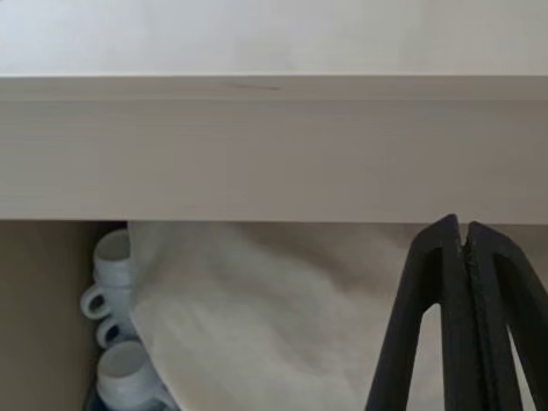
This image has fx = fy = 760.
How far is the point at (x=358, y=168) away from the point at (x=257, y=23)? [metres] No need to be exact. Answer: 0.10 metres
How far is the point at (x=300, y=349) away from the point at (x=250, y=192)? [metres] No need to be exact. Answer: 0.30 metres
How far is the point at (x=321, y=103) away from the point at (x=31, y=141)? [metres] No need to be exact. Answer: 0.17 metres
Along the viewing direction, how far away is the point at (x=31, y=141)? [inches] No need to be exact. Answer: 18 inches
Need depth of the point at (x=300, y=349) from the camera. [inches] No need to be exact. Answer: 28 inches
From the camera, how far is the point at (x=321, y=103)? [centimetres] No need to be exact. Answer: 40 centimetres
